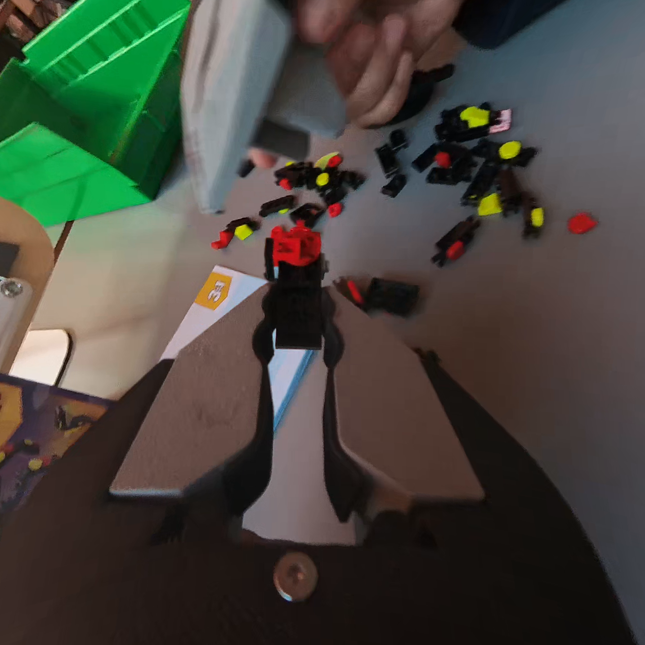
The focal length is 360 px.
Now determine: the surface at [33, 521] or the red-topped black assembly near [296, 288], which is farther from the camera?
red-topped black assembly near [296, 288]
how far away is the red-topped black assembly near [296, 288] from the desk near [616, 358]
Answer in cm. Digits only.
11.5
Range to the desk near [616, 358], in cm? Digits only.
13.4
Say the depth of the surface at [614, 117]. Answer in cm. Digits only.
17.0
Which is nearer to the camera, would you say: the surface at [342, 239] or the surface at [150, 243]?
surface at [342, 239]
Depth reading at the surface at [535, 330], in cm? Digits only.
14.9
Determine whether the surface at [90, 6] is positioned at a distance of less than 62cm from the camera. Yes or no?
yes
